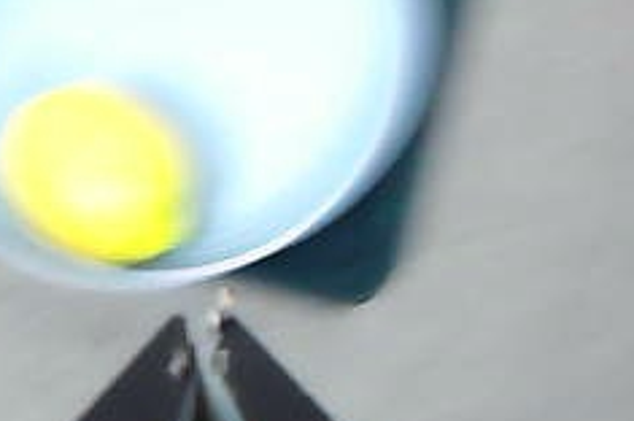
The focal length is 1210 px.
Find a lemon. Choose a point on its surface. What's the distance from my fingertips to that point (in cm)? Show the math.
Where the fingertips would meet: at (212, 404), depth ≈ 12.3 cm
Lemon: at (93, 168), depth ≈ 42.7 cm
Forward = object depth - fingertip depth = 42.7 - 12.3 = 30.4 cm
Right of the fingertips ≈ -3.9 cm
Down from the fingertips ≈ -1.0 cm
Distance = sqrt(forward^2 + right^2 + down^2) = sqrt(30.4^2 + (-3.9)^2 + (-1.0)^2) = 30.7 cm
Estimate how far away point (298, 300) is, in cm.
45.9
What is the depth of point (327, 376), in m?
0.446
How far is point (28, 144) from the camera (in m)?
0.438
